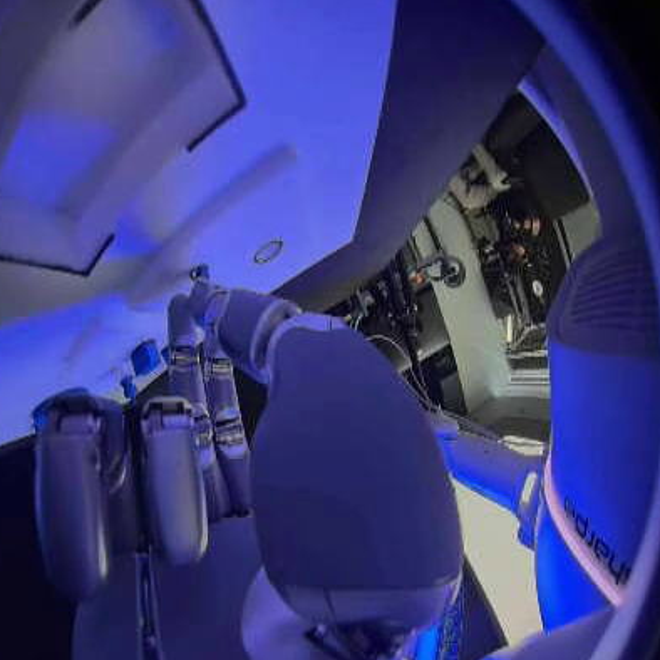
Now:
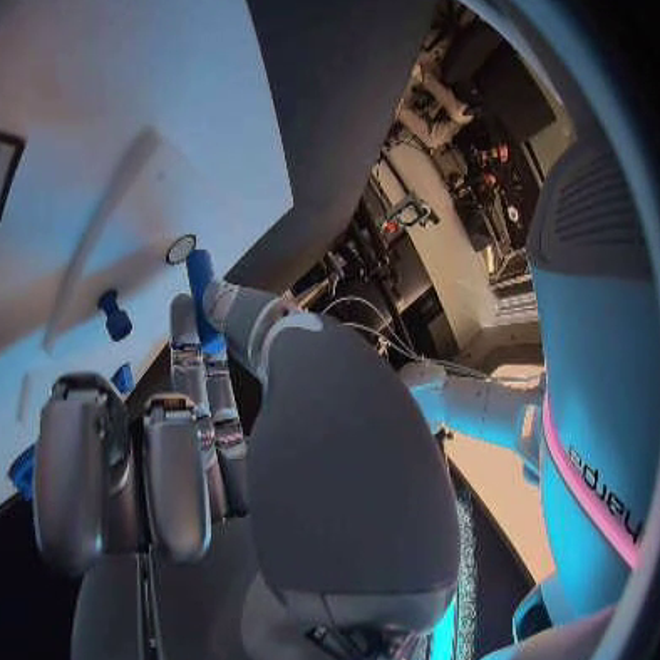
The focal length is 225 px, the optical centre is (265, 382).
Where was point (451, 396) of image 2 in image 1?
[460, 449]
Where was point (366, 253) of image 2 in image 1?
[396, 297]
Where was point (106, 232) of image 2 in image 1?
[223, 206]
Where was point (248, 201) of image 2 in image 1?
[322, 225]
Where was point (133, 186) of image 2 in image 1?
[258, 178]
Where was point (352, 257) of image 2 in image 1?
[382, 298]
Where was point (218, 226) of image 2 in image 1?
[295, 239]
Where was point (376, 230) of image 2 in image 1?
[406, 277]
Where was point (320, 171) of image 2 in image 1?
[380, 215]
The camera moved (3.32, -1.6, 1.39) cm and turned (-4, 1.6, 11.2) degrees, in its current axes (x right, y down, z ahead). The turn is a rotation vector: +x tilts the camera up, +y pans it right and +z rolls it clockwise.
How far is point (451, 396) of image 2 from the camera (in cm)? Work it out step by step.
Same point in image 1: (460, 449)
Lens distortion: too large to triangulate
Depth ≈ 35.0 cm
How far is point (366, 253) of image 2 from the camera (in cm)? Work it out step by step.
Same point in image 1: (396, 297)
Lens distortion: too large to triangulate
Depth ≈ 51.6 cm
